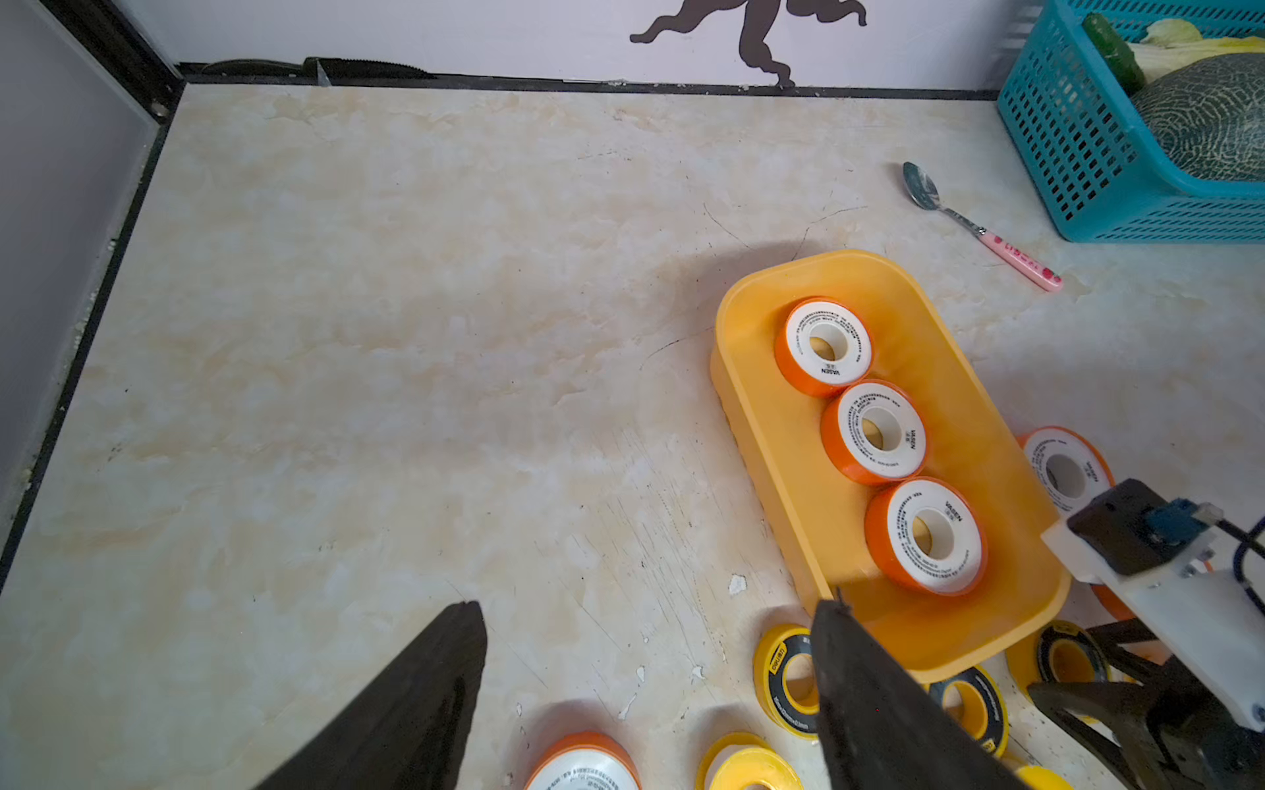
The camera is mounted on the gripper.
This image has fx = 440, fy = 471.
### Let's figure out how wide the orange sealing tape roll near (871, 423) is.
Best guess: 72 mm.

### Depth estimate for the orange sealing tape roll near (871, 423), please.
340 mm, roughly.

